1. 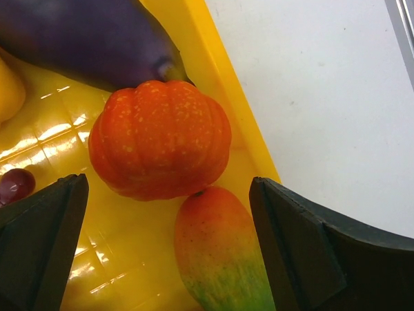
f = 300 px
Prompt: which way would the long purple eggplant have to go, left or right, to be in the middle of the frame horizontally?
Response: right

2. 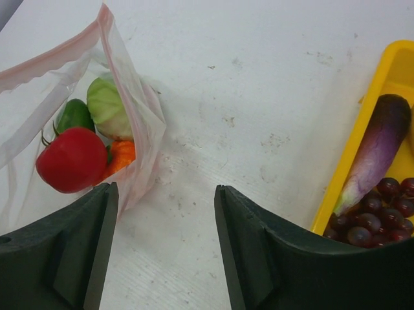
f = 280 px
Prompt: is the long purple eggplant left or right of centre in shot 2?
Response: right

